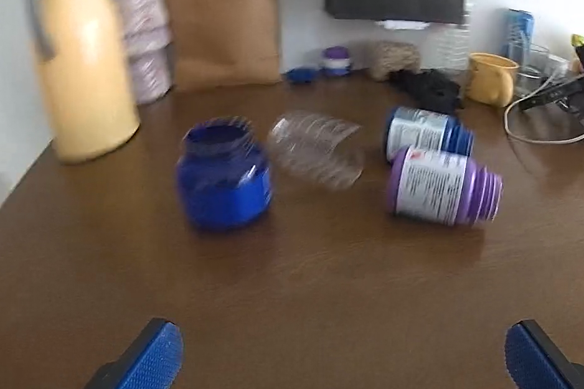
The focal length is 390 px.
(1) Give your best guess for how wide the bottle near (436, 187) is.
A: 2.4 inches
B: 1.1 inches
Solution: A
(2) If you stretched a string from the yellow jug near (80, 54) straight to the bottle near (436, 187), how long would it be?
A: 17.9 inches
B: 31.8 inches
Solution: A
(3) Check which of the bottle near (436, 187) and the yellow jug near (80, 54) is farther from the camera.
A: the bottle
B: the yellow jug
Solution: B
(4) Determine the length of the bottle near (436, 187).
A: 3.9 inches
B: 2.1 inches
C: 1.1 inches
Solution: A
